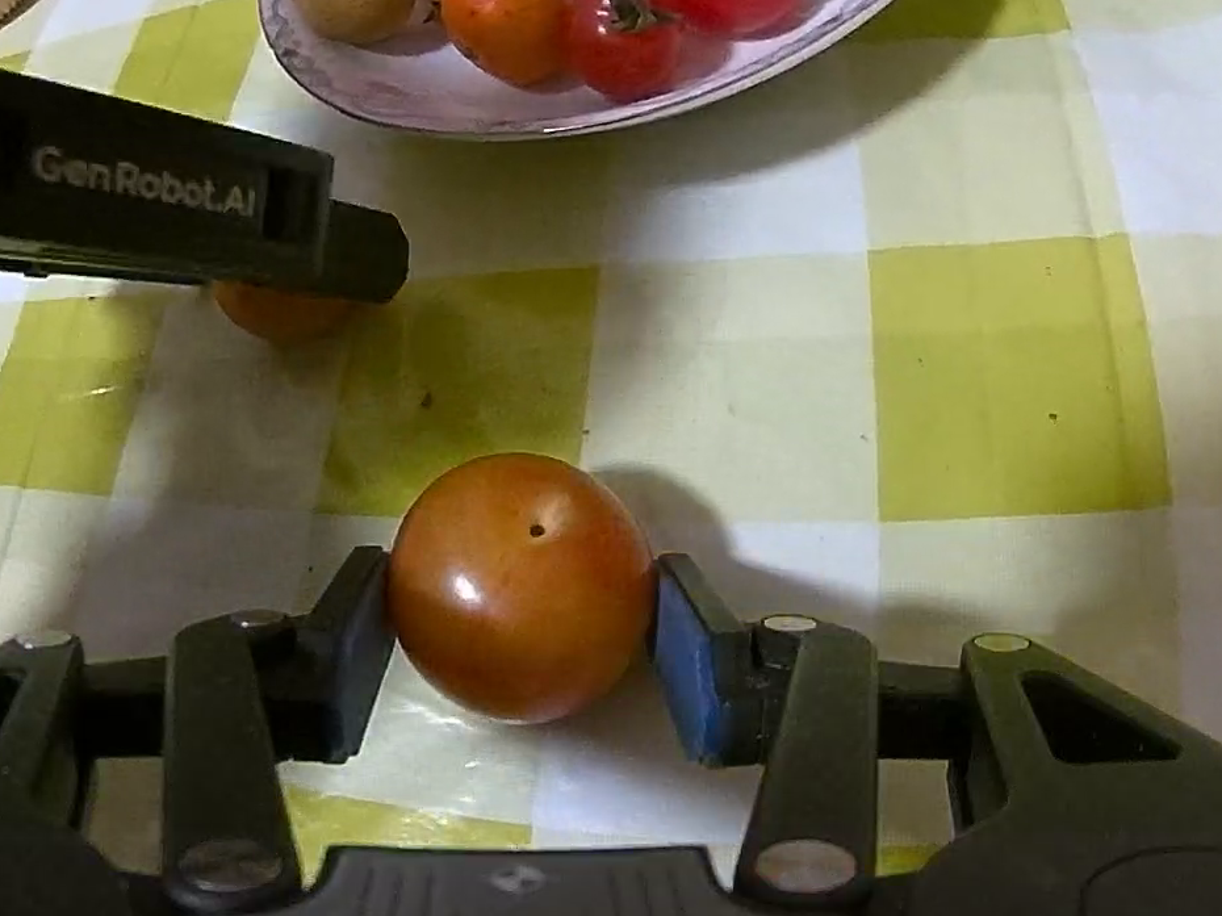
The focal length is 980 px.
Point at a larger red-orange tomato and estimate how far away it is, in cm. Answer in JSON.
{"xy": [518, 564], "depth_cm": 12.3}
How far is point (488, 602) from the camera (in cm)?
12.2
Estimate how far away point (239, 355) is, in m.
0.23
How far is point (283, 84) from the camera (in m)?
0.27
